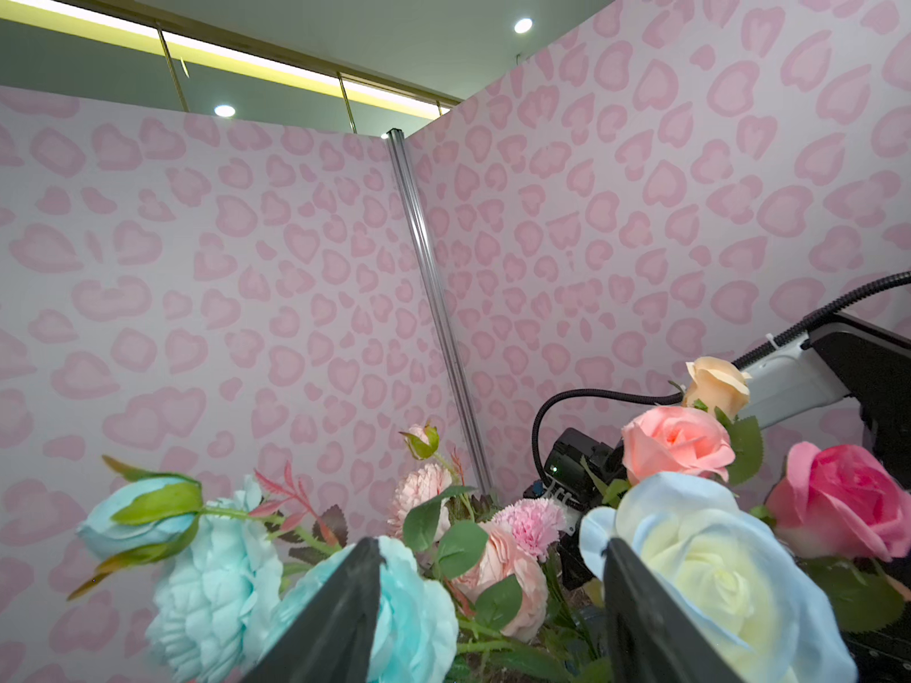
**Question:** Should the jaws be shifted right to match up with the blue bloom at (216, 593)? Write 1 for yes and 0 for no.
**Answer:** 0

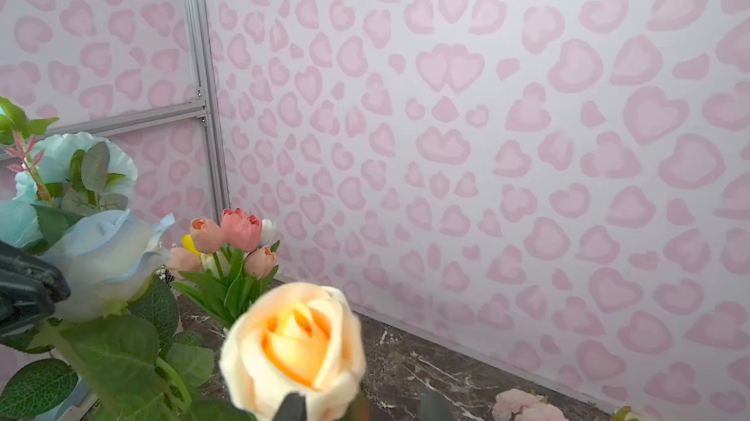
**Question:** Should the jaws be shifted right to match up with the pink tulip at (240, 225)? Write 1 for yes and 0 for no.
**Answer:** 0

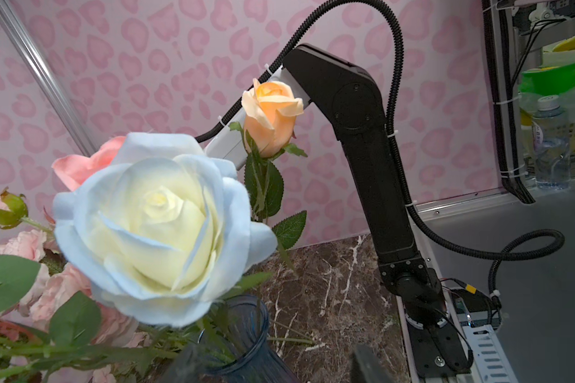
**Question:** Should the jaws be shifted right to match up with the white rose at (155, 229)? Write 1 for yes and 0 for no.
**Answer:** 0

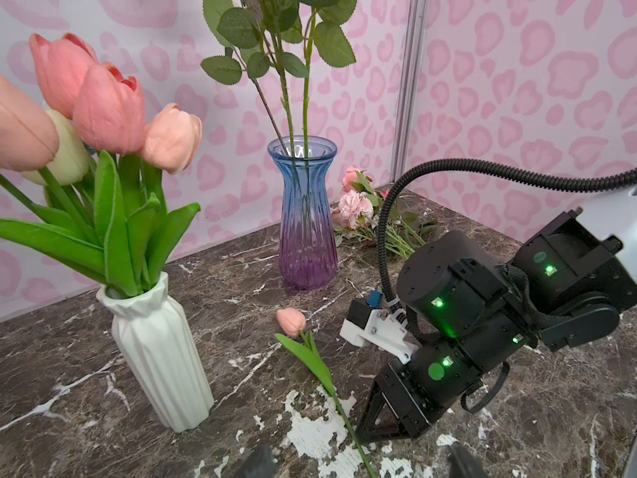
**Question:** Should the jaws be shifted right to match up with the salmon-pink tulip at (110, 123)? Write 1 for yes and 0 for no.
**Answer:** 0

